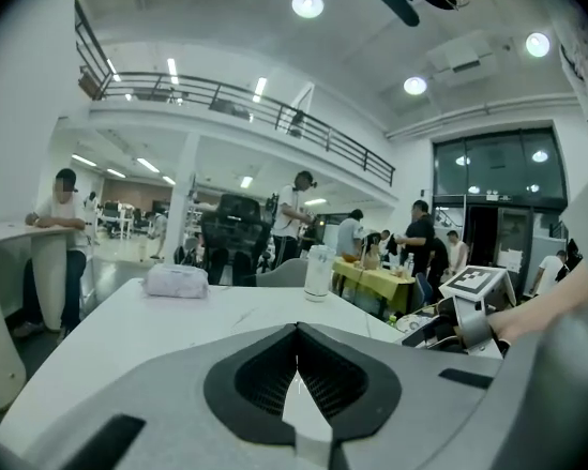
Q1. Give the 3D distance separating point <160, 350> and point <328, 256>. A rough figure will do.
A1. Around 0.5 metres

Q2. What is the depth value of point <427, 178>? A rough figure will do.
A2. Around 3.9 metres

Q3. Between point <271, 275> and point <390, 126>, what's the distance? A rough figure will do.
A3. Around 6.4 metres

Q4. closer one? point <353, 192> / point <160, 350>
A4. Point <160, 350>

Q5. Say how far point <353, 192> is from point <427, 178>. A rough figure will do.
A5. Around 2.3 metres

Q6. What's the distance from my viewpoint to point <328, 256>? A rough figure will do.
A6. Around 0.5 metres

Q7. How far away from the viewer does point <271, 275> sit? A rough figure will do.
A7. Around 1.2 metres

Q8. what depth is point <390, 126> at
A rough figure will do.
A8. Around 4.6 metres

